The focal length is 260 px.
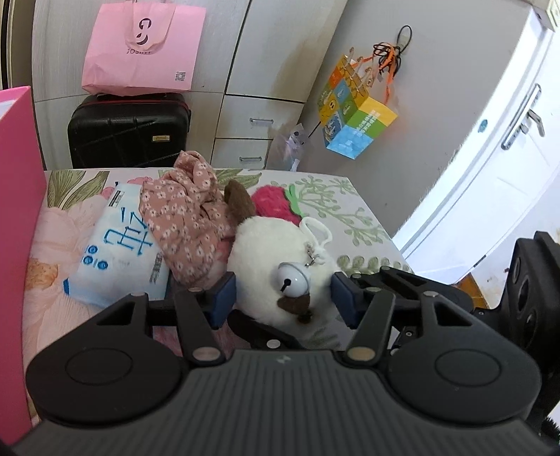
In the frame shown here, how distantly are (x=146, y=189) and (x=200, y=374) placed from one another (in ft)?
0.506

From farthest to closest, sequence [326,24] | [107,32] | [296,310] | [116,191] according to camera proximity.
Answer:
1. [326,24]
2. [107,32]
3. [116,191]
4. [296,310]

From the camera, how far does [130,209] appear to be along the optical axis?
195 millimetres

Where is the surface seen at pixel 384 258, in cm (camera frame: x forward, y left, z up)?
(29.0, -12.2, -3.6)

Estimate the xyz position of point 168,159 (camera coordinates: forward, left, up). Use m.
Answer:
(0.679, 0.315, 0.191)

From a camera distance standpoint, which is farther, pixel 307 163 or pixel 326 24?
pixel 307 163

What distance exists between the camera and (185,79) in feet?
1.922

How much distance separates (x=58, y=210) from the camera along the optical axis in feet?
0.600

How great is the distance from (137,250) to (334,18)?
39.40 inches

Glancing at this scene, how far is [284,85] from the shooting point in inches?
35.34

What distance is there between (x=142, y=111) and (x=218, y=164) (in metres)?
0.513

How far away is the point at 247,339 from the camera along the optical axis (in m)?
0.142

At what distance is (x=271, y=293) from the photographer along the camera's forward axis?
140 millimetres

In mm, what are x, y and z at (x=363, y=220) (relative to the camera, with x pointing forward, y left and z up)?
(327, -107, 10)

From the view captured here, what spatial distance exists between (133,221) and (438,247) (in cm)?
92.6

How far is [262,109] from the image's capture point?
3.121 ft

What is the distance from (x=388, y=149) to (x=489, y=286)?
46.70 inches

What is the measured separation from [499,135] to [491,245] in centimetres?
88.9

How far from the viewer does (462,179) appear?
1.789 ft

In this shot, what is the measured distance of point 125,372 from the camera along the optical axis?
0.049 meters

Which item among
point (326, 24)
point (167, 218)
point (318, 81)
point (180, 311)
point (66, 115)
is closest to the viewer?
point (180, 311)

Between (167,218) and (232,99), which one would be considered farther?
(232,99)

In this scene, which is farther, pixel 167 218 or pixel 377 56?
pixel 377 56
